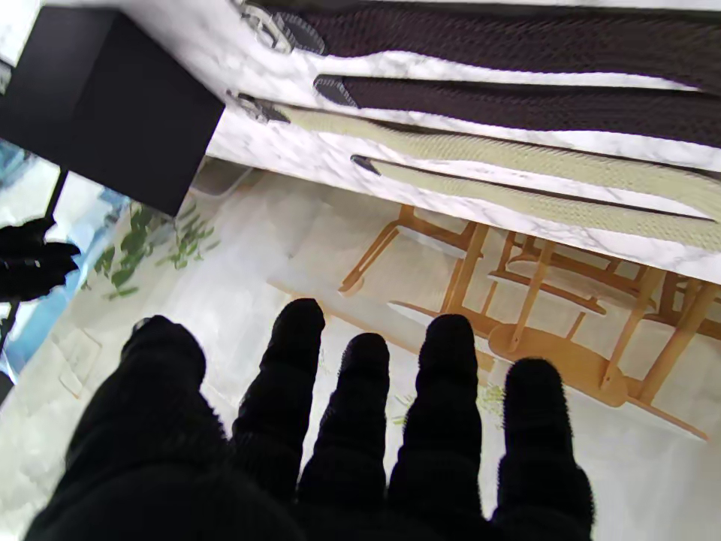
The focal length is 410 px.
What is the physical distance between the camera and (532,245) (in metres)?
0.613

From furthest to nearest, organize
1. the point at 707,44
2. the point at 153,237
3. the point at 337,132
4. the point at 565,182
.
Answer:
the point at 153,237 > the point at 337,132 > the point at 565,182 > the point at 707,44

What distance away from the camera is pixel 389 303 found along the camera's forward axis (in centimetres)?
65.4

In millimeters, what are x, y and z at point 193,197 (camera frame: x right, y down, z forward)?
(-366, -159, 875)

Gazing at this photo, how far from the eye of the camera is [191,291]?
783 millimetres

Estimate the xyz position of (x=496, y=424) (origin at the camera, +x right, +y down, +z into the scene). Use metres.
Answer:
(0.180, 0.206, 0.558)

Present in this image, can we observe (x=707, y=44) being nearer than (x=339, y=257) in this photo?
Yes

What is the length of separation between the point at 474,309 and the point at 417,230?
0.517ft

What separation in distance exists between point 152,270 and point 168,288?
69 millimetres

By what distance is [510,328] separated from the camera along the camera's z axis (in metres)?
0.596

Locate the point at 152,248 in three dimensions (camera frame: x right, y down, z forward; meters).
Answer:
(-0.452, -0.048, 0.856)

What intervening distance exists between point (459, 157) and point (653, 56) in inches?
6.65

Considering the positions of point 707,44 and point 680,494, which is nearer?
point 707,44

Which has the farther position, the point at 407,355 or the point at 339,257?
the point at 339,257

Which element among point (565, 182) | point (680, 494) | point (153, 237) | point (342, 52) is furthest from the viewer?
point (153, 237)

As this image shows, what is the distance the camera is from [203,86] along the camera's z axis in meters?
0.438

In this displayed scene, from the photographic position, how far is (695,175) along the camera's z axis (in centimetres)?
24.2

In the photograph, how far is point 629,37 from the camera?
6.81 inches

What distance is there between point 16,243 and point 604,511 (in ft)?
2.293

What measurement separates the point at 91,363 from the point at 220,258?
1.159 feet

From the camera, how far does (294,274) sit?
72.2 centimetres

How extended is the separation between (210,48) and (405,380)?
0.480 meters

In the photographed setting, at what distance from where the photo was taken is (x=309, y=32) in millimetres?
246
